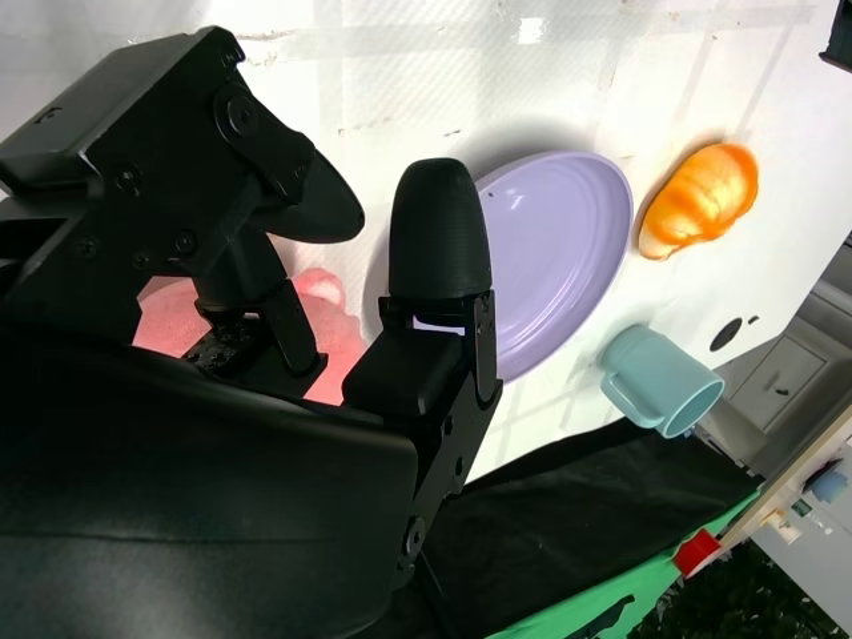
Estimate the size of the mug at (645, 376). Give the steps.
Real span ≈ 11.3 cm
Edge pixels: (606, 348), (701, 417)
Span in pixels = √((701 - 606)² + (417 - 348)²) = 117 px
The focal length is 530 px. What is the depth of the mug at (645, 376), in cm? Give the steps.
Depth = focal length × real span / span in pixels = 530 × 11.3 / 117 = 51.2 cm
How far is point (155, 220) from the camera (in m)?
0.074
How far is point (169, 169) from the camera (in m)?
0.075
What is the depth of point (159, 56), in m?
0.081
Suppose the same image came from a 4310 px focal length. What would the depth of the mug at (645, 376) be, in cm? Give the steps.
Depth = focal length × real span / span in pixels = 4310 × 11.3 / 117 = 416.3 cm
